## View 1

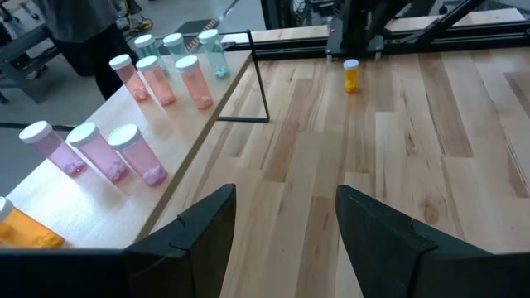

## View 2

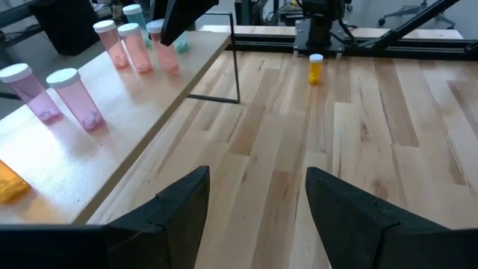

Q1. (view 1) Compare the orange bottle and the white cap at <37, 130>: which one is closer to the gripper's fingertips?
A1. The orange bottle.

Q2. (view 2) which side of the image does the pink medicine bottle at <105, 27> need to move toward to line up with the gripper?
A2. Right.

